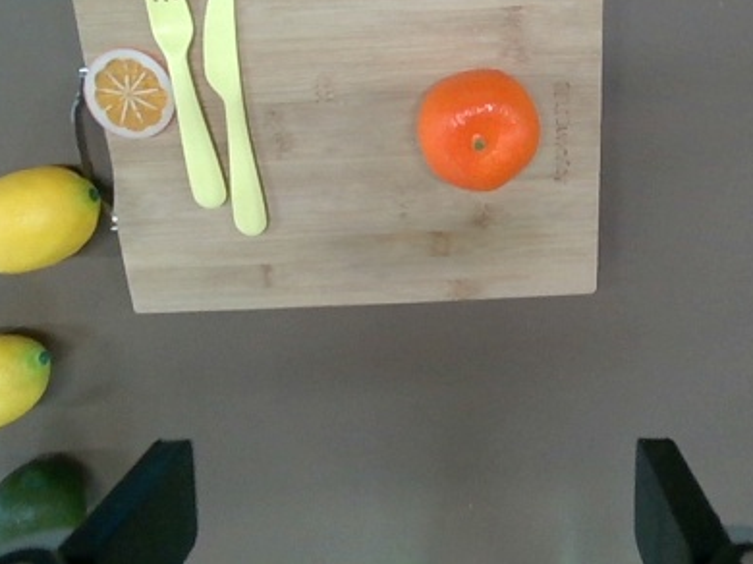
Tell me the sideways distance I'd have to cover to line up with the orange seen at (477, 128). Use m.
0.02 m right
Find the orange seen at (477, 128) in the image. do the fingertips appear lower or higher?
lower
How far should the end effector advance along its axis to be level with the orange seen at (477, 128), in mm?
277 mm
